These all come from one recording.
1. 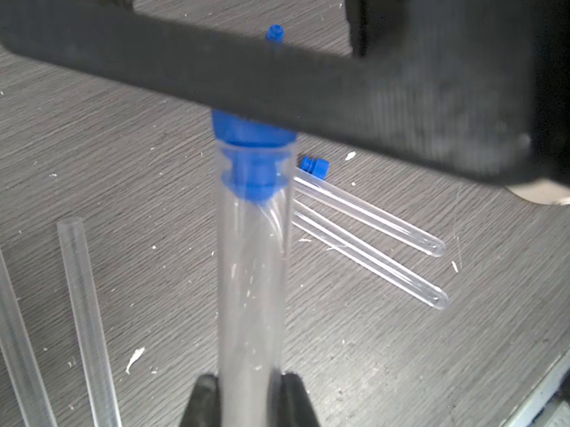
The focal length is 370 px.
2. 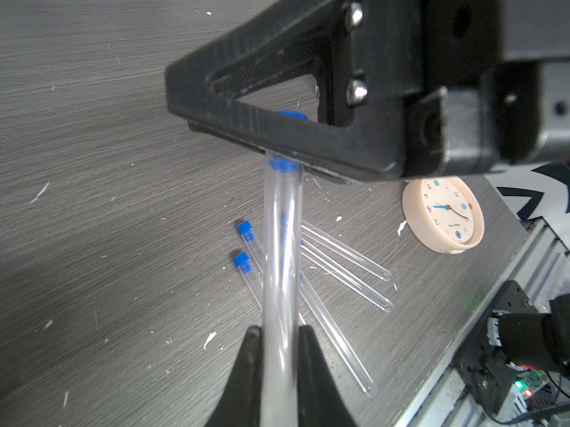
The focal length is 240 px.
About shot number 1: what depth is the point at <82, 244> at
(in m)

About 0.234 m.

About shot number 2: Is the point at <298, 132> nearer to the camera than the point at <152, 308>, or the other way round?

The point at <298, 132>.

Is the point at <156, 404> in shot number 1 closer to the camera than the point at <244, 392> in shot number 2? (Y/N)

N.

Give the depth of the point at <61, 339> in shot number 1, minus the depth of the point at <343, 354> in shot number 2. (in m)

-0.057 m.

